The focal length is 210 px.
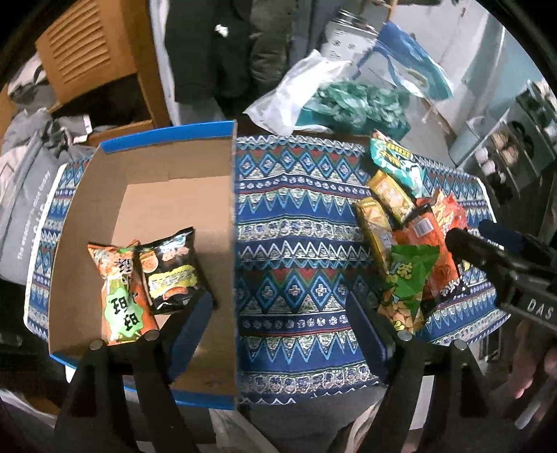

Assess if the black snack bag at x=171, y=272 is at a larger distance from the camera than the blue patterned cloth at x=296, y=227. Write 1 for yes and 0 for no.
0
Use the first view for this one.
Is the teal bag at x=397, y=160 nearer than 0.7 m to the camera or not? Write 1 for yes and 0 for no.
1
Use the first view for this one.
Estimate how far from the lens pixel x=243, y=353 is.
0.235 m
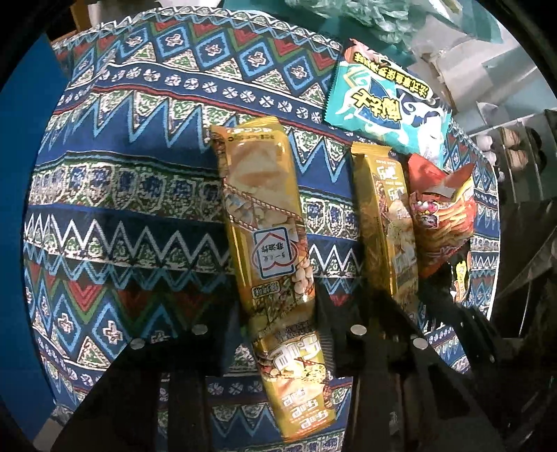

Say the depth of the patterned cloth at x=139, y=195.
0.099 m
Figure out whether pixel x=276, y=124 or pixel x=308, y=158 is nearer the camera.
pixel x=276, y=124
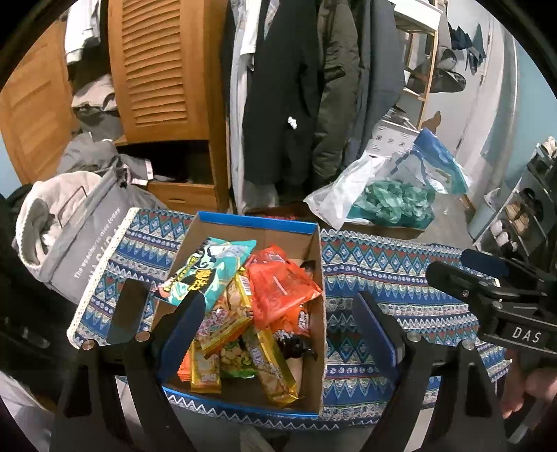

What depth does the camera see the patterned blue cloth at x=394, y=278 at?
0.428 m
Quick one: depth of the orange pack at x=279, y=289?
0.290 m
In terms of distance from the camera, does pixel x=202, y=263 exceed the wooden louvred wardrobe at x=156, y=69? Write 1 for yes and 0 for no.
0
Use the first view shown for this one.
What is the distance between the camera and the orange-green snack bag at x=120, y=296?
0.196 m
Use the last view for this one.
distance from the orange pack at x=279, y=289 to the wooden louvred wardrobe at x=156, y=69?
0.729 m
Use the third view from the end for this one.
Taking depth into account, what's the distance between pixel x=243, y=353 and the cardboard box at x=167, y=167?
0.293 m
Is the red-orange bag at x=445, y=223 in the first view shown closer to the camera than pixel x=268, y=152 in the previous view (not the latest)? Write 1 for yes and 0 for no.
0
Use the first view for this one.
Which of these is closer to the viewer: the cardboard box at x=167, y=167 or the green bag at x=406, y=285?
the green bag
